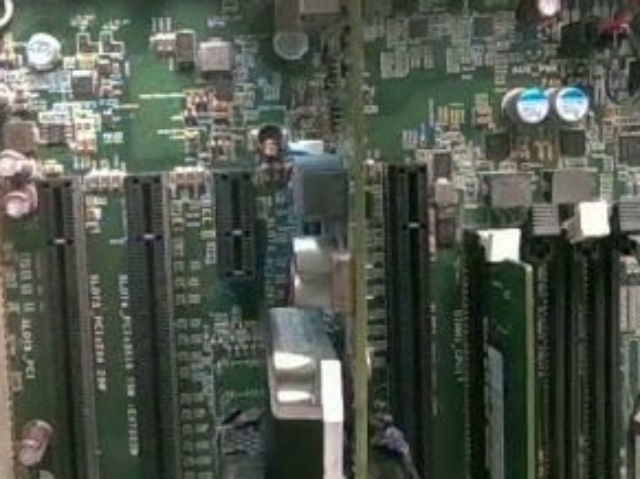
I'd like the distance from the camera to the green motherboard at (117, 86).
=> The depth is 201 mm.
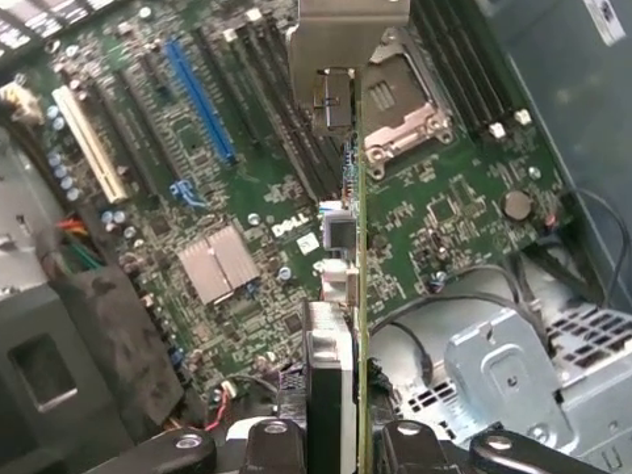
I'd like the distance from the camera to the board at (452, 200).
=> The depth is 373 mm.
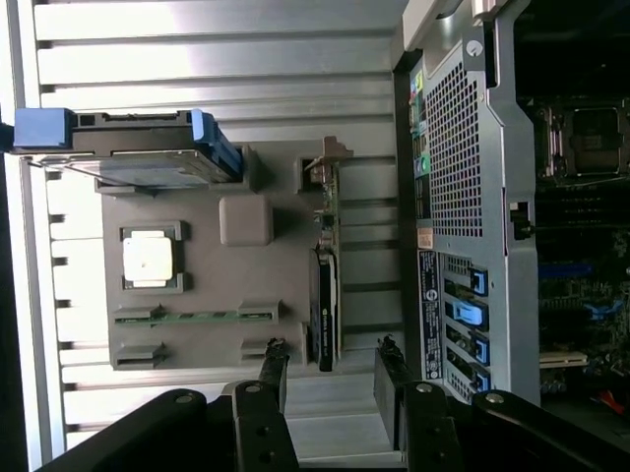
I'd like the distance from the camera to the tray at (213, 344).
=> The depth is 359 mm.
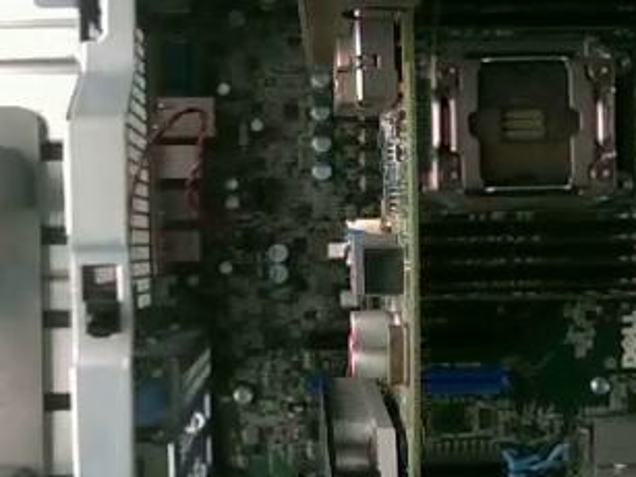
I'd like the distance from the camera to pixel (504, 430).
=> The depth is 373 mm.
